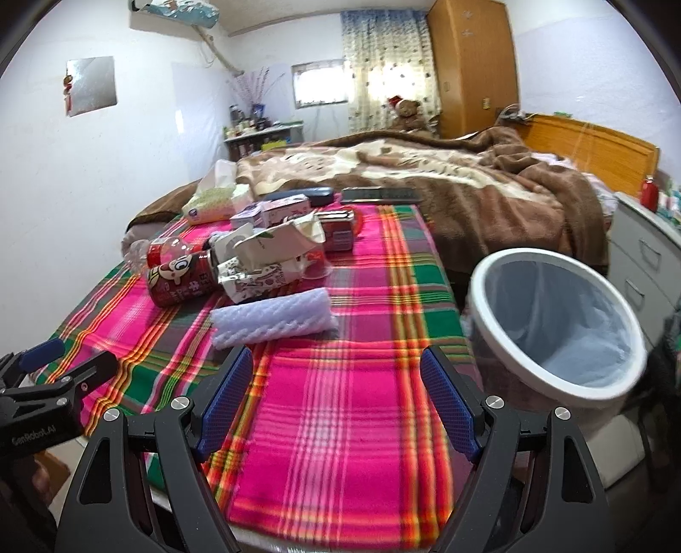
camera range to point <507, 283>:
0.292m
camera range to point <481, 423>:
0.063m
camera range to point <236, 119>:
2.213m
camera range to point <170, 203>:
0.706m
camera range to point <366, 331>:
0.218m
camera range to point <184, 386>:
0.180m
